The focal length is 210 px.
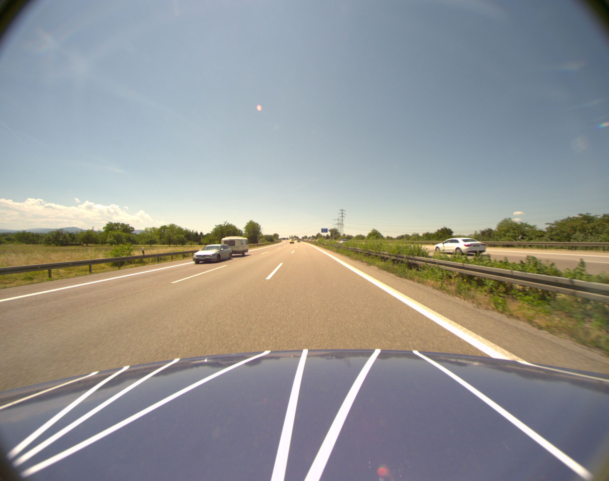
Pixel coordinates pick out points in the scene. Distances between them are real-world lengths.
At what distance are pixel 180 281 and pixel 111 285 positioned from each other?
9.02ft

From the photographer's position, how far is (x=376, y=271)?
1055 cm

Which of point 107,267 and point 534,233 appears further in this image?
point 534,233

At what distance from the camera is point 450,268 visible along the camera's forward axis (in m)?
6.95

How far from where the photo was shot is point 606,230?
18723 millimetres

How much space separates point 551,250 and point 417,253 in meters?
21.2

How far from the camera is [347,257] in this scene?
18.6 m

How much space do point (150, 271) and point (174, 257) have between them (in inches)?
468

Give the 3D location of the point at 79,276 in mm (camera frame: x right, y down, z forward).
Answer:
(-12605, 1873, 11921)

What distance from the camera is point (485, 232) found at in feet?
101

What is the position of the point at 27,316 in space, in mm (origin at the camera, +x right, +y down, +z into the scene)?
(-6981, 1835, 5363)

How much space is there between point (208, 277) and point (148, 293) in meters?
3.10

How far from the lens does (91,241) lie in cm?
7610

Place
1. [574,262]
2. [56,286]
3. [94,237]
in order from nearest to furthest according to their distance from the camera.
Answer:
[56,286]
[574,262]
[94,237]

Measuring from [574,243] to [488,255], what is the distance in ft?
35.5

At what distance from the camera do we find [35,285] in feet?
31.3

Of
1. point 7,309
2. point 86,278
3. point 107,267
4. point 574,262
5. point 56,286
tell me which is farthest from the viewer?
point 107,267

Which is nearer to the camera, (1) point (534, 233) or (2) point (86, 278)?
(2) point (86, 278)

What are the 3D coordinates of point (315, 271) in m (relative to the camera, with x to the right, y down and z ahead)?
(0.51, 1.45, 10.83)

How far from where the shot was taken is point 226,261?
18009 millimetres

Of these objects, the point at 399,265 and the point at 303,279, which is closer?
the point at 303,279

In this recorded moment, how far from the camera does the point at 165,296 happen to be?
6901mm

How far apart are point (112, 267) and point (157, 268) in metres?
4.58
